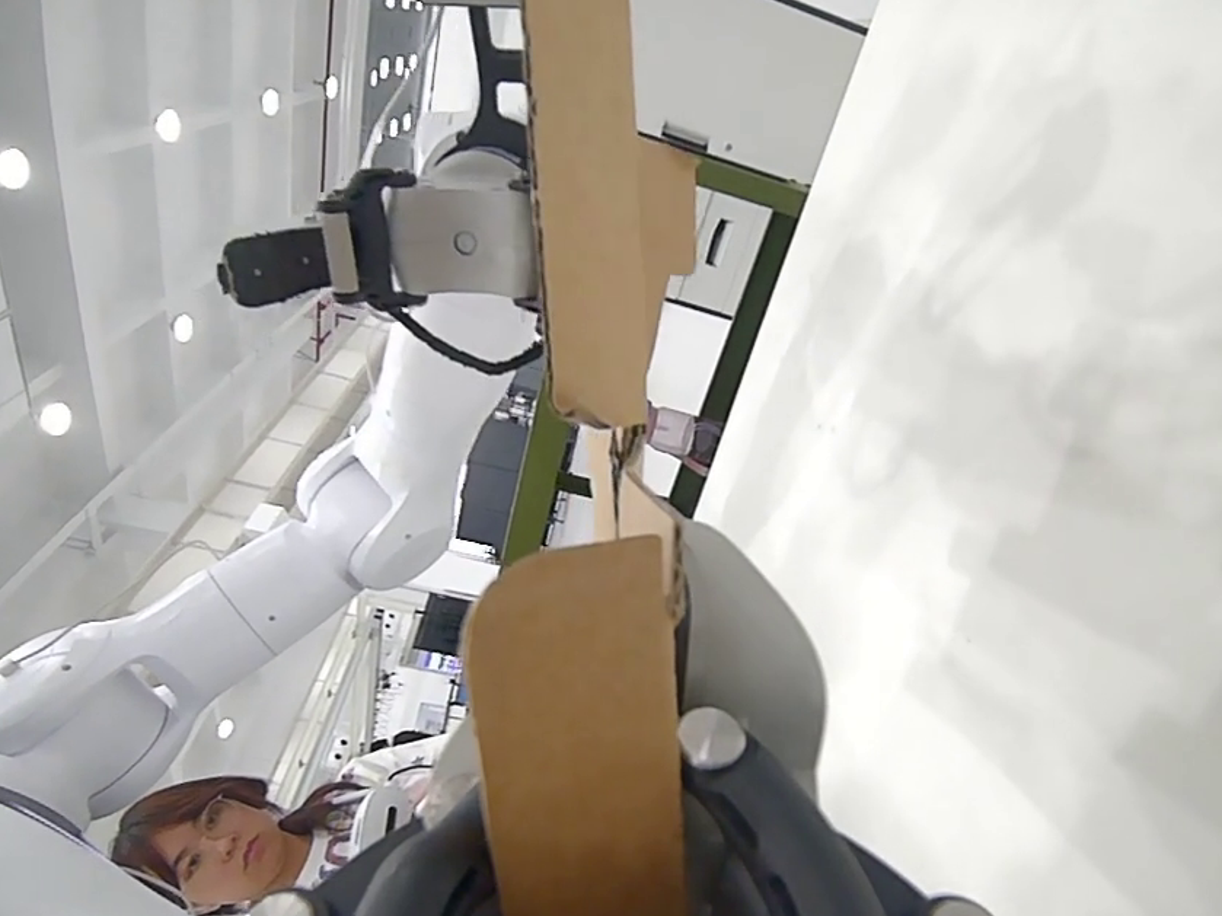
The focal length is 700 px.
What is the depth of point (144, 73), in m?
4.082
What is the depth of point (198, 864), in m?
0.897
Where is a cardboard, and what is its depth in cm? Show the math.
Position in the image: (570, 650)
Opposite edges: (486, 792), (679, 782)
Apparent size = √((679 − 486)² + (792 − 782)²) = 193 px
Real size ≈ 2.2 cm
Depth = focal length × real size ÷ apparent size = 700 × 2.2 ÷ 193 = 8.0 cm
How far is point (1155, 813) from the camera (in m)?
0.182
